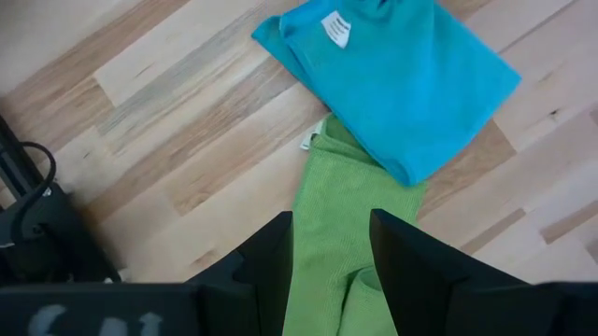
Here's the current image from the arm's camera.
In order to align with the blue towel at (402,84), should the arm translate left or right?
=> right
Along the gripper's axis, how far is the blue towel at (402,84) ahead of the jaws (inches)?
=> 7.8
